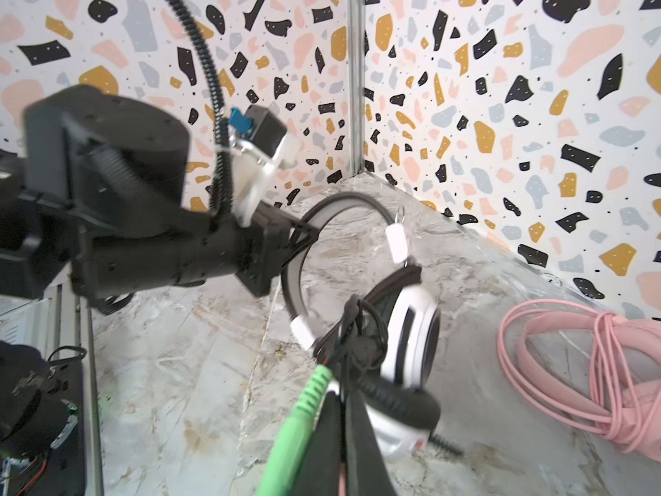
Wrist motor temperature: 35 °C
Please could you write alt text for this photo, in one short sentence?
A black robot arm beside a pair of white and black headphones, in front of speckled terrazzo-patterned walls.
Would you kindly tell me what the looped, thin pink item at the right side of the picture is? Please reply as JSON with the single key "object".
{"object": "pink cable"}
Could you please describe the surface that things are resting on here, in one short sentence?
They are resting on a pale, marble-patterned surface with grey and brown veining.
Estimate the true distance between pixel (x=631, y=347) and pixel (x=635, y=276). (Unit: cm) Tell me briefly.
Straight-line distance, pixel (x=631, y=347) to pixel (x=635, y=276): 15.8 centimeters.
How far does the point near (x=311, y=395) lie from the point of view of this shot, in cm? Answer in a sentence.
The range from the camera to the point near (x=311, y=395) is 8.3 centimeters.
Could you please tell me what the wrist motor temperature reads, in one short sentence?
The wrist motor temperature reads 35 °C.
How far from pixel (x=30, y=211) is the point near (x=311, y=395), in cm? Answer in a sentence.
Measured point to point, the point near (x=311, y=395) and pixel (x=30, y=211) are 18.6 centimeters apart.
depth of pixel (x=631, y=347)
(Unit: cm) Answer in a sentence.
Measured from the camera, pixel (x=631, y=347) is 33.6 centimeters away.
